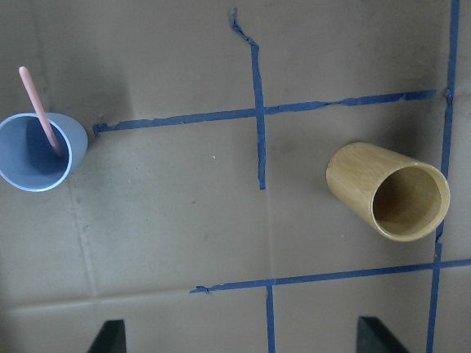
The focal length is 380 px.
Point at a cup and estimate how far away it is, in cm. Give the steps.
Pixel: (397, 192)
Edges: (326, 171), (444, 214)
Size in pixels = √((444 - 326)² + (214 - 171)²) = 126 px
Actual size ≈ 14.3 cm
Depth = focal length · actual size / size in pixels = 380 · 14.3 / 126 = 43.1 cm
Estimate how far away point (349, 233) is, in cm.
51.2
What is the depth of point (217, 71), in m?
0.45
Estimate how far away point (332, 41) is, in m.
0.44
